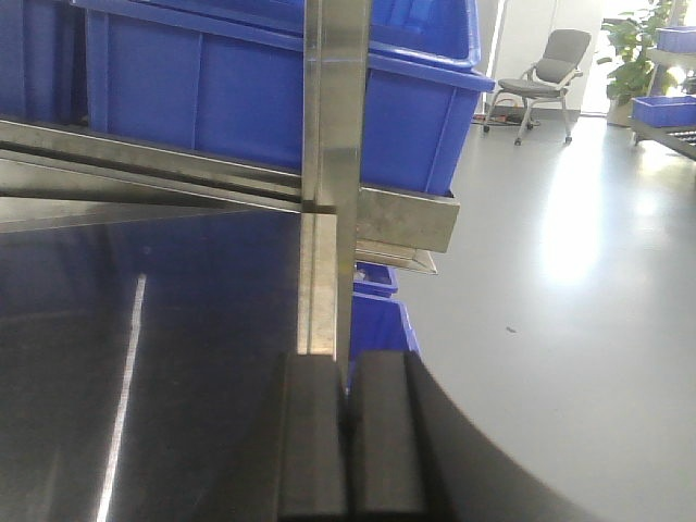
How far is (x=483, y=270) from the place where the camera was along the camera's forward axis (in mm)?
2604

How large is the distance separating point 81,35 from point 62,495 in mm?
541

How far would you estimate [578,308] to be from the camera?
7.657ft

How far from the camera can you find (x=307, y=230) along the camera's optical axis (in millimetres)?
561

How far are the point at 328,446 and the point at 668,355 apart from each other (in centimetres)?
234.0

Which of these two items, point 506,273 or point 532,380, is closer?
point 532,380

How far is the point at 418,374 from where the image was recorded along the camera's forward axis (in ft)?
0.341

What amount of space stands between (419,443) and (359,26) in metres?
0.526

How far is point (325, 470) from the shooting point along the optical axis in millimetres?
80

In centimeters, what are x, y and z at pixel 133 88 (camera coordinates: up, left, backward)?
(17.3, 24.0, -60.7)

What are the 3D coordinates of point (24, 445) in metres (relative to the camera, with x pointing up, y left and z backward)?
(-0.108, 0.171, -0.286)

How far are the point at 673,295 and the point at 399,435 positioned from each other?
2793mm

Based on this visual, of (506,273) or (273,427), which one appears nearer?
(273,427)

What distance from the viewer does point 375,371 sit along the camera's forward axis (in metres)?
0.103

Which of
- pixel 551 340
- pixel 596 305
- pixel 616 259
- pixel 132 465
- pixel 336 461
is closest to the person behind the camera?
pixel 336 461

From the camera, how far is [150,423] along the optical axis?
12.08 inches

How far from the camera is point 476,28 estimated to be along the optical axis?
71.2 centimetres

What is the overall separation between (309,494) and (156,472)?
0.783 feet

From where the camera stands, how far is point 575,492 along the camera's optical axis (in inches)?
53.30

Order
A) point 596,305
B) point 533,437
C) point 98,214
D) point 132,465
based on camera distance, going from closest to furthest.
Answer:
1. point 132,465
2. point 98,214
3. point 533,437
4. point 596,305

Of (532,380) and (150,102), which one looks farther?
(532,380)

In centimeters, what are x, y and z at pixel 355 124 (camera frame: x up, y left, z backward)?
(12.9, -0.9, -58.6)

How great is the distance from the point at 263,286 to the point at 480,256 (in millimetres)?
2384
